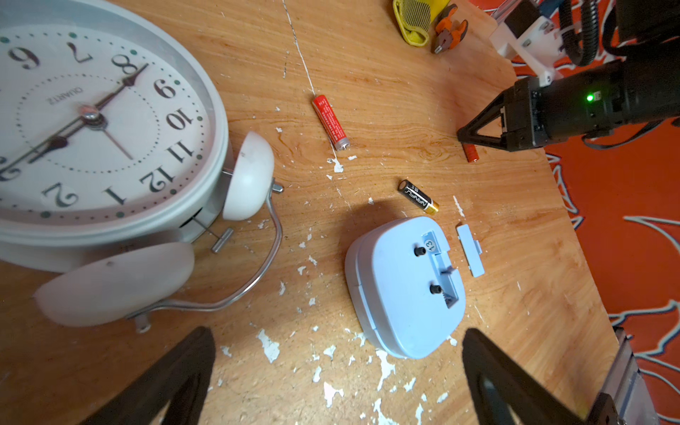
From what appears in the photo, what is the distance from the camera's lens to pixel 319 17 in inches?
10.12

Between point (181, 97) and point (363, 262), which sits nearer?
point (181, 97)

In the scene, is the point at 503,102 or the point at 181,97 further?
the point at 503,102

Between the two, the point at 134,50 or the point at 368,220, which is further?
the point at 368,220

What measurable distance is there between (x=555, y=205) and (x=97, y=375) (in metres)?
0.647

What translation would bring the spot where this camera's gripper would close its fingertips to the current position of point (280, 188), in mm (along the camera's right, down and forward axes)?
(-38, -60, 48)

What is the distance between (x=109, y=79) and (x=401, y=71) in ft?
0.964

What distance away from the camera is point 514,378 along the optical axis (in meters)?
0.067

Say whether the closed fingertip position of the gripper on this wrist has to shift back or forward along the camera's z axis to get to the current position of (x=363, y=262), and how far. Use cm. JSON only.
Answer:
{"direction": "forward", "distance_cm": 7.6}

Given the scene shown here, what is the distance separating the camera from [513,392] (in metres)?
0.065

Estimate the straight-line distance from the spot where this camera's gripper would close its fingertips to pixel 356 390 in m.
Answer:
0.109

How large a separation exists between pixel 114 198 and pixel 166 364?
0.221 feet

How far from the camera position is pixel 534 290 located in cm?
34.4

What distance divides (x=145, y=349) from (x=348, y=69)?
271mm

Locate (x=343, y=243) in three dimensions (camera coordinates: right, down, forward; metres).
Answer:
(0.000, 0.030, 0.200)

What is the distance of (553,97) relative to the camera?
0.245 metres

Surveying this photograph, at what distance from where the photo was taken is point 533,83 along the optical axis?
0.840 ft

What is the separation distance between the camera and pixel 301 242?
0.593ft

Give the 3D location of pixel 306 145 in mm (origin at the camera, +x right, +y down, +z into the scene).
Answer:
(-32, -49, 206)

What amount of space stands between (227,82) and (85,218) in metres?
0.131

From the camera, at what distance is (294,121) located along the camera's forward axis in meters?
0.206

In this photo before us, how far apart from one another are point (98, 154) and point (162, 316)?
8.1 cm

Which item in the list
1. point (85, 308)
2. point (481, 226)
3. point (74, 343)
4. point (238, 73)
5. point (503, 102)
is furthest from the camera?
point (481, 226)

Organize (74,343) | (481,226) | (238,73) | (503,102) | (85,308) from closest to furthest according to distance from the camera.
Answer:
(85,308), (74,343), (238,73), (503,102), (481,226)

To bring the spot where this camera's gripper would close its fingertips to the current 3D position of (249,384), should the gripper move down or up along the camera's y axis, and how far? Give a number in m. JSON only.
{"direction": "down", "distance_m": 0.049}

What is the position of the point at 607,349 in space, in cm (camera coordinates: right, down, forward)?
(46.5, 23.8, 41.9)

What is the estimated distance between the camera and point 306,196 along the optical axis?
0.193 meters
